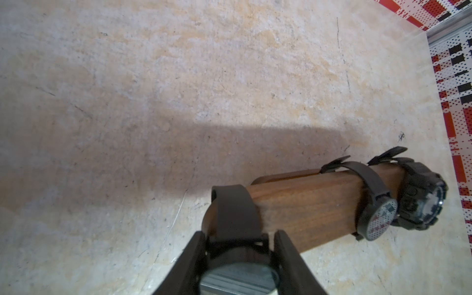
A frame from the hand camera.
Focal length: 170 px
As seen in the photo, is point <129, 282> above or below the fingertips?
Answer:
below
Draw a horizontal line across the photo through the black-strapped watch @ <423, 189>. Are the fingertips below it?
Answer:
yes
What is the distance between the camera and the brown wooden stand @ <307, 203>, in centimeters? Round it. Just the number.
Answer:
12
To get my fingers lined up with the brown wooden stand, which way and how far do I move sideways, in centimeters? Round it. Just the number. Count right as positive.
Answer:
5
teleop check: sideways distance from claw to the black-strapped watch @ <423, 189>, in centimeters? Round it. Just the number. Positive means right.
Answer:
17
